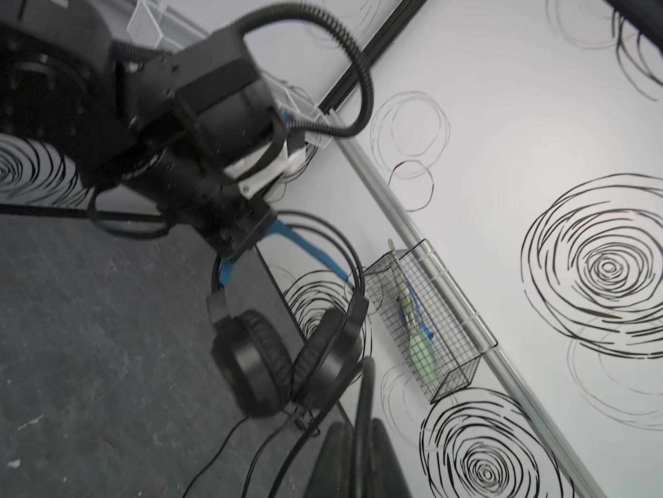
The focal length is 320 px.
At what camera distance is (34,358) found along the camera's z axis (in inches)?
18.98

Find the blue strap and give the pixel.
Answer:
(321, 256)

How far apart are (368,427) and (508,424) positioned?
2.476ft

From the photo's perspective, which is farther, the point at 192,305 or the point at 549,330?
the point at 192,305

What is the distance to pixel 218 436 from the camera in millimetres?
585

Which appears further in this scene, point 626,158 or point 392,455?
point 626,158

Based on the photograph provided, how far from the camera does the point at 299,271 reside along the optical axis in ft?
3.141

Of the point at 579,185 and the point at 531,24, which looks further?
the point at 531,24

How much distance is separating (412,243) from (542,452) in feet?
1.601

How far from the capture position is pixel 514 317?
0.647m

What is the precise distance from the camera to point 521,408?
64.7 centimetres

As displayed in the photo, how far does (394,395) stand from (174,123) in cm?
77.3

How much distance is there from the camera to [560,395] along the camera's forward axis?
0.602 metres

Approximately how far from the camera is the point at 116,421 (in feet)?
1.645

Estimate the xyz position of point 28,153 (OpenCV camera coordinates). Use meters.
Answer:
(-0.517, -0.153, 0.589)

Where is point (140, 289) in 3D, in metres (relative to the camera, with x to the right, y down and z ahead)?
(-0.370, 0.075, 0.654)

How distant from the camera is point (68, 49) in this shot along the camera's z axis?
16.0 centimetres

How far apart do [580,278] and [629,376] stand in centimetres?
18.2
